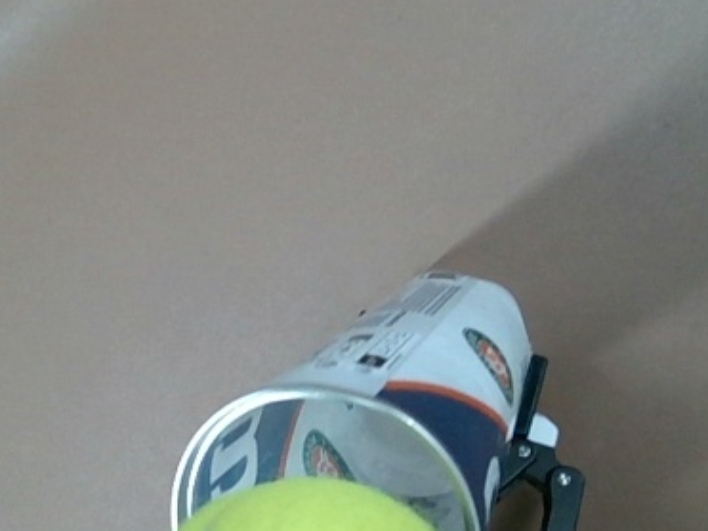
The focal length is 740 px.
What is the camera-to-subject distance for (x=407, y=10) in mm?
349

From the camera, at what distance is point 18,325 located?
43.5 centimetres

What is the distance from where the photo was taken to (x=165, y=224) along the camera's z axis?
39.8 centimetres

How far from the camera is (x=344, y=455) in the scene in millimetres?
217

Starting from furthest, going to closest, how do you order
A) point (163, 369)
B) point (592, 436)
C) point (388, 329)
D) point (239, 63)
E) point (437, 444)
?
1. point (163, 369)
2. point (239, 63)
3. point (592, 436)
4. point (388, 329)
5. point (437, 444)

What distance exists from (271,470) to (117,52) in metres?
0.273

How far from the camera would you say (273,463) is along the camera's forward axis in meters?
0.197

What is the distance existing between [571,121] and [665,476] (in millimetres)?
173

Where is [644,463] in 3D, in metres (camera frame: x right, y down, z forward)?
(0.139, 0.095, 0.346)

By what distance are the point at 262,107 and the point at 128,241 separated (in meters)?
0.106

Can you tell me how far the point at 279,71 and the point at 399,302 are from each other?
161 millimetres

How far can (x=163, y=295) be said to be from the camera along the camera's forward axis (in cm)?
40.5

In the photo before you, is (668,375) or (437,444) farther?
(668,375)

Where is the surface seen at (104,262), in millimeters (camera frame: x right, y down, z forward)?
(-139, -1, 412)

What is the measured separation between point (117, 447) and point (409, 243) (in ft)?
0.705

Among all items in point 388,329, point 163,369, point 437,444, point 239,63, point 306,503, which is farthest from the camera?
point 163,369

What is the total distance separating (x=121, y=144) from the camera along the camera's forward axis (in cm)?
39.8

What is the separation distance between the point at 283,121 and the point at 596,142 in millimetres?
149

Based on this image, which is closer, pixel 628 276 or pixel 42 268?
pixel 628 276

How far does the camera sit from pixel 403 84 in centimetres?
35.4

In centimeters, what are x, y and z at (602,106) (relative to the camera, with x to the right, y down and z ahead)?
(11.0, -7.0, 33.2)

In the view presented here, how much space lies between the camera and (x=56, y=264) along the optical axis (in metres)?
0.421
